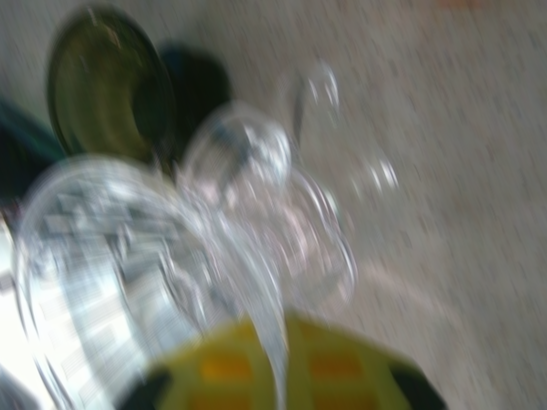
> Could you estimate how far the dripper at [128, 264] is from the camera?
It's 14.4 cm away.
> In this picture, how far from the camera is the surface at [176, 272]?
I'd estimate 15.5 cm.
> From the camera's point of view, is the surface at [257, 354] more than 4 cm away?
yes
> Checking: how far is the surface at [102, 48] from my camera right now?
The surface at [102, 48] sits about 21.6 cm away.
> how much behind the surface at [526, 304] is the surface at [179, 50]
5.1 cm behind.
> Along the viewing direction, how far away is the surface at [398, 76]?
I'd estimate 20.6 cm.
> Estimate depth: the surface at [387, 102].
Roughly 21.2 cm.
